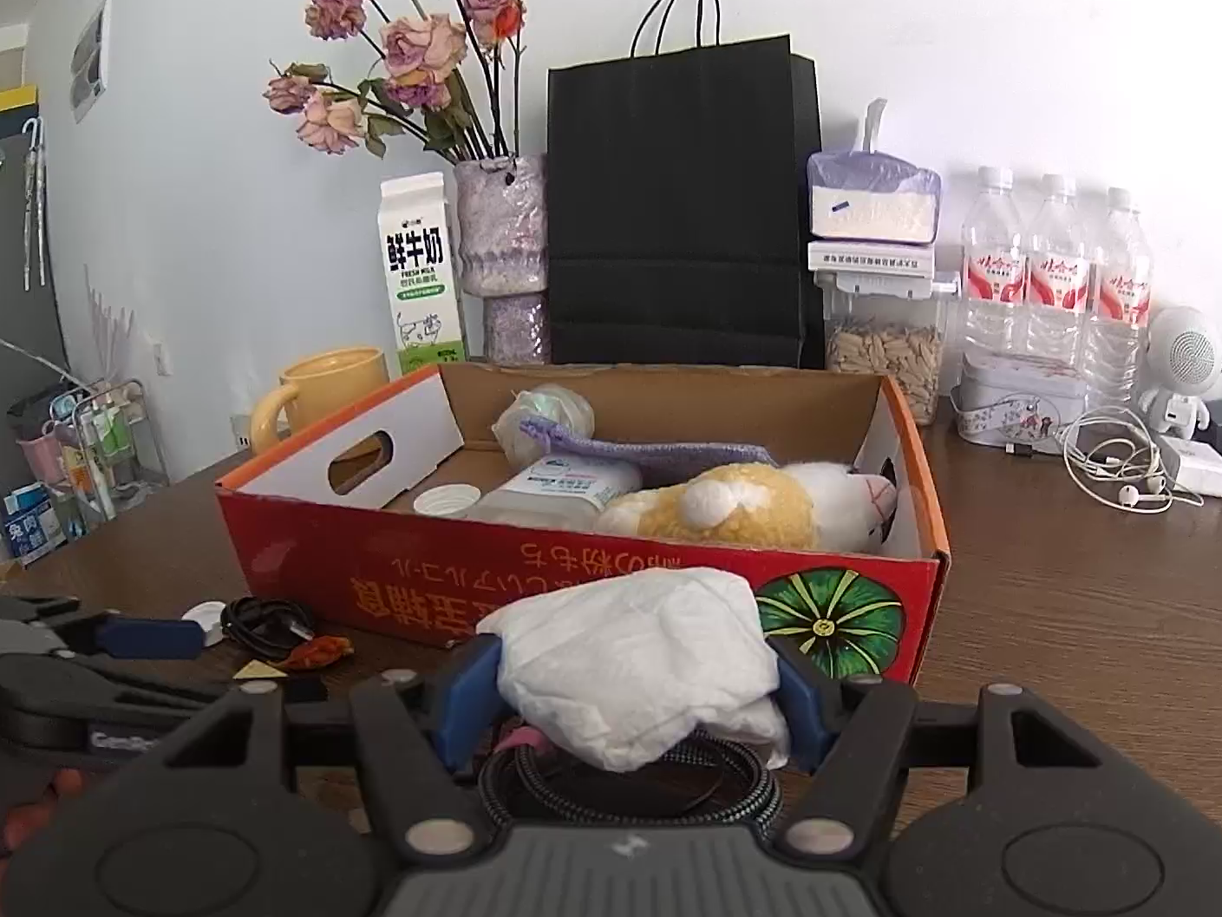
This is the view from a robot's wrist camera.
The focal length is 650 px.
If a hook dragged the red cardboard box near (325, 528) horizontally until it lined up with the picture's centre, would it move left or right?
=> Right.
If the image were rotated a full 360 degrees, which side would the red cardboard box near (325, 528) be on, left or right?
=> Left.
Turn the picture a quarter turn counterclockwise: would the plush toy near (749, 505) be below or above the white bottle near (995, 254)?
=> Below.
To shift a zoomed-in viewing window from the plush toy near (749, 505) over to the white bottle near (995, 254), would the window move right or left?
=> Right.
